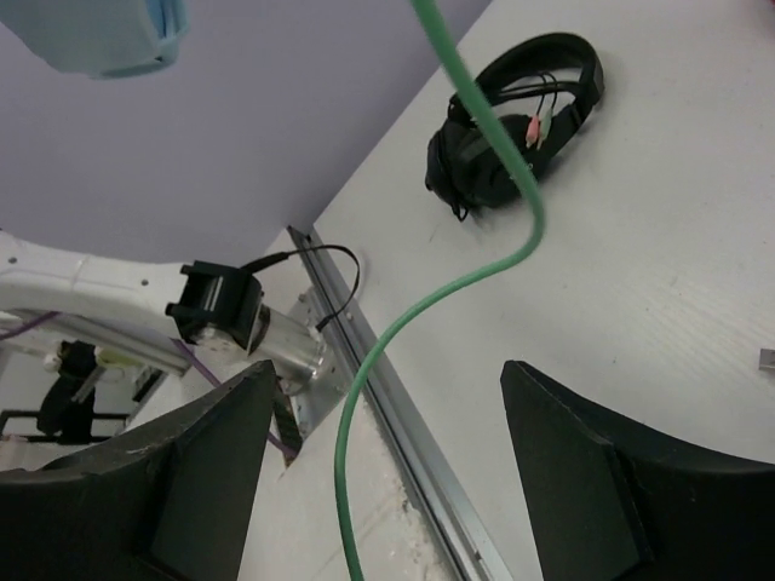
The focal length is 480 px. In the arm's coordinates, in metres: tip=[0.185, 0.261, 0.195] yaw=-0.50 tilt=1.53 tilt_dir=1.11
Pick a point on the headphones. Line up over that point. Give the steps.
Headphones: pixel (466, 176)
Going straight down, the gripper lands at: (634, 501)
Error right in the image ~ -0.039 m
Error up in the image ~ 0.267 m
Image right, in the arm's axes = (cos(yaw), sin(yaw)) = (cos(-0.50), sin(-0.50)) = (0.878, -0.479)
Image up, in the arm's axes = (-sin(yaw), cos(yaw)) = (0.479, 0.878)
Move = error right * image right + error up * image up = -0.039 * (0.878, -0.479) + 0.267 * (0.479, 0.878) = (0.094, 0.253) m
Target = tip + move = (0.185, 0.261) + (0.094, 0.253) = (0.279, 0.514) m
Length of the move = sqrt(0.094**2 + 0.253**2) = 0.270 m
Already lined up (within 0.02 m)? 0.270 >= 0.02, so no
